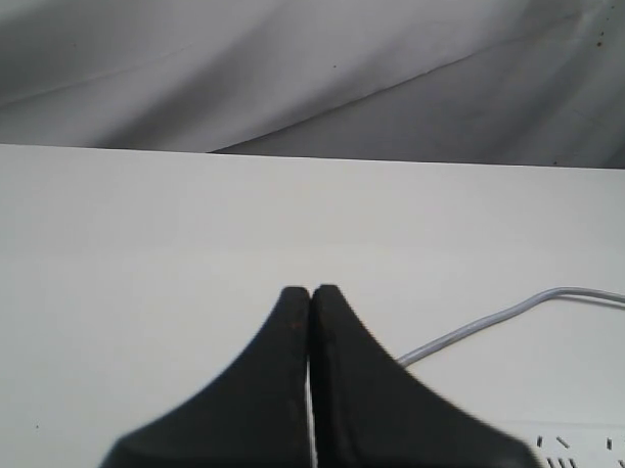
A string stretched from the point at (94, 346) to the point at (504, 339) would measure 12.3 inches.
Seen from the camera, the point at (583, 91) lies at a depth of 40.8 inches.
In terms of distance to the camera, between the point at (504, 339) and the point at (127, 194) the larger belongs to the point at (127, 194).
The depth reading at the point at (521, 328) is 16.7 inches.
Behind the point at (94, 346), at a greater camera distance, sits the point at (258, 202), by 8.5 inches.
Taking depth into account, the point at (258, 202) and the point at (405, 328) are 9.8 inches apart.
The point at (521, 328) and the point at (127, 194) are 17.0 inches apart.
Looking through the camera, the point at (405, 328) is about 16.2 inches away.
